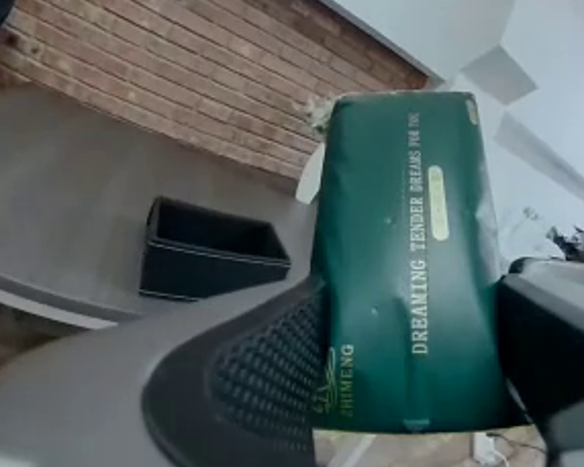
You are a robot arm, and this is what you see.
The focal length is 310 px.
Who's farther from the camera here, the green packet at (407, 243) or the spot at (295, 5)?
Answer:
spot at (295, 5)
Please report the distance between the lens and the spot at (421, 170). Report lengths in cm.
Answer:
8.9
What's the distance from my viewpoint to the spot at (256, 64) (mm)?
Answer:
958
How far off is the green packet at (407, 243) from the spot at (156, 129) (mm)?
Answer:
1074
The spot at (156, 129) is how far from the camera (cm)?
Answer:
99.4
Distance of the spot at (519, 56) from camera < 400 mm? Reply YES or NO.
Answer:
NO
